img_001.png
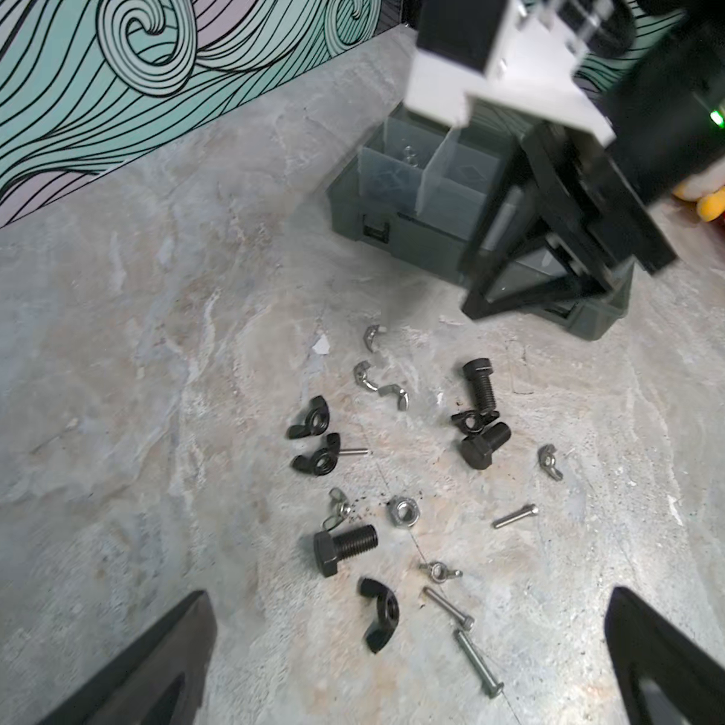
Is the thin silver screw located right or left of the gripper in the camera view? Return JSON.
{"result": "right"}
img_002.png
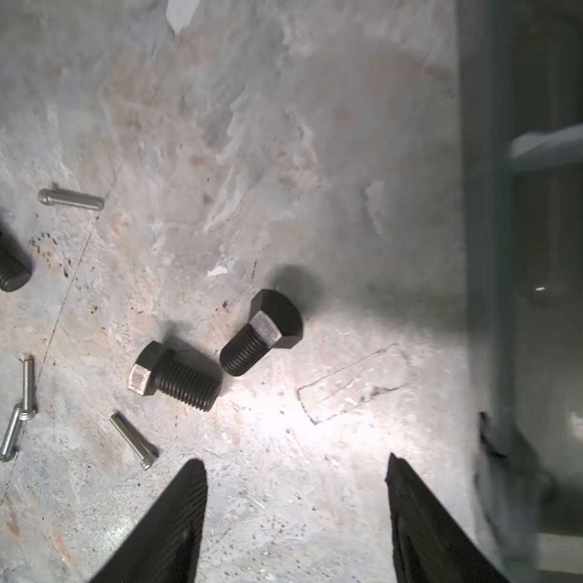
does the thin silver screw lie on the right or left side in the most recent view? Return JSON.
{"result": "left"}
